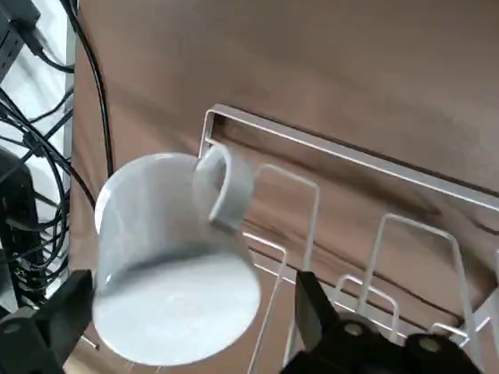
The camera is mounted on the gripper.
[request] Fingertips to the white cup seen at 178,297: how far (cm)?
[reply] Approximately 2.7 cm.
